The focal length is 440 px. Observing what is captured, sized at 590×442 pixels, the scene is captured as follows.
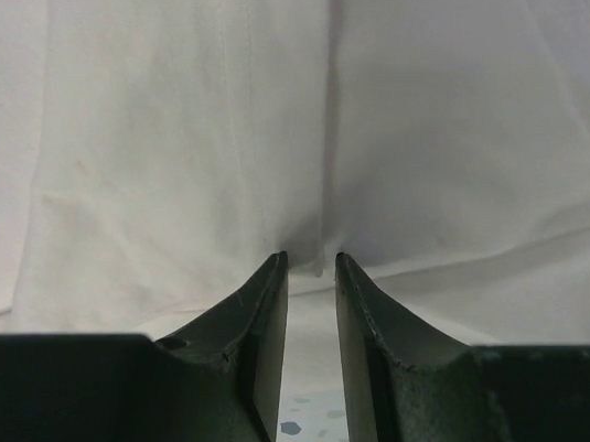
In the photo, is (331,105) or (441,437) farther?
(331,105)

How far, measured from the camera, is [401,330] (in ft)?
0.267

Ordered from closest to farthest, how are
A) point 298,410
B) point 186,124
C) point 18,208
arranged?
point 186,124 → point 18,208 → point 298,410

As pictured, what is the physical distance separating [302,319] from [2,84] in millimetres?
130

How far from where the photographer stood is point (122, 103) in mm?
127

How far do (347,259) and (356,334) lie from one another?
0.046m

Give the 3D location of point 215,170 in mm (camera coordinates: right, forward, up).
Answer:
(-25, 137, 16)

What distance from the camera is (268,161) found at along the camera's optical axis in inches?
5.13

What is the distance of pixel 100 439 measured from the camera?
0.032m

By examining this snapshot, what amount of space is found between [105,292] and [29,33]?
10.0cm

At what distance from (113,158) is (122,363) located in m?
0.118

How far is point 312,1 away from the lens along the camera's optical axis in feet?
0.324

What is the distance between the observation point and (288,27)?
0.104 metres

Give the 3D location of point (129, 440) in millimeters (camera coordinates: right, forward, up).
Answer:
(-14, 37, -18)

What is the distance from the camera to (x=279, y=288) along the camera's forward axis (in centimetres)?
13.1

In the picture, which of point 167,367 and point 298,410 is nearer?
point 167,367

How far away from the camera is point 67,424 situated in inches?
1.22

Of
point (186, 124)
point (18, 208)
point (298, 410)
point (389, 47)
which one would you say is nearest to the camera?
point (389, 47)

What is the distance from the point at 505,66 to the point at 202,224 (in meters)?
0.105

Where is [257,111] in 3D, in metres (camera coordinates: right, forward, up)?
(-0.010, 0.121, 0.030)

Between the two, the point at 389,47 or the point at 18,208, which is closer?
the point at 389,47

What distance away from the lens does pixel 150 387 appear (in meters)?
0.041

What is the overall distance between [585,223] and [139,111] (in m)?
0.139
